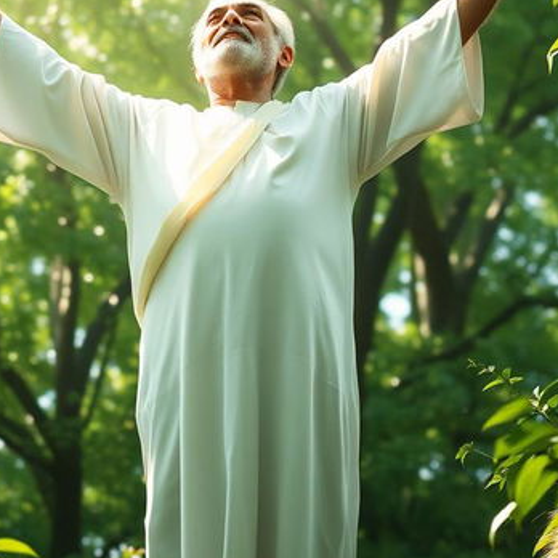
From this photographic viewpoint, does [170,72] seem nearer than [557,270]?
Yes

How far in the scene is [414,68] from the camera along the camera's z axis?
3471 mm

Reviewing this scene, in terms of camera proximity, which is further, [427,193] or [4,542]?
[427,193]

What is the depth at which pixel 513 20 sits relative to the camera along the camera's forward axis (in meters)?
12.8

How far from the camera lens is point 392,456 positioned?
11573 mm

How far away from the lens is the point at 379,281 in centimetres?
1308

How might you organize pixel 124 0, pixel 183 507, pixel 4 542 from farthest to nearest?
pixel 124 0, pixel 183 507, pixel 4 542

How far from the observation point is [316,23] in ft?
41.4

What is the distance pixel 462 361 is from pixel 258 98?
29.4 feet

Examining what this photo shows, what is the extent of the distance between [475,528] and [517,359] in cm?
166

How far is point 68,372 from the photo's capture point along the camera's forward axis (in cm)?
1267

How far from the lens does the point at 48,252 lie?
11797 millimetres

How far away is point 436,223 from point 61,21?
13.9 ft

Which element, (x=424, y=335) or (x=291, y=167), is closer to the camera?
(x=291, y=167)

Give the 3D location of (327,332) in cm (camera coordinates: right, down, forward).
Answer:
(11, 12, 320)

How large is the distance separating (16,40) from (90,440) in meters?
9.69

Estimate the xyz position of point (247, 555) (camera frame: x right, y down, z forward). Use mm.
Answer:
(-68, 597, 3043)

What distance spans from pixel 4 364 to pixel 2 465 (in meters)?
1.86

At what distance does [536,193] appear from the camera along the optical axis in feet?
49.6

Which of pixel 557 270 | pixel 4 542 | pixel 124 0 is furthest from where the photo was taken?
pixel 557 270

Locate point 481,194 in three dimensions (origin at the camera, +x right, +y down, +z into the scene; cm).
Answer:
(201, -84, 1385)

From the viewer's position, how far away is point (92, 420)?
13.5 meters

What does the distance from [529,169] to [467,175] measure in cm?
58
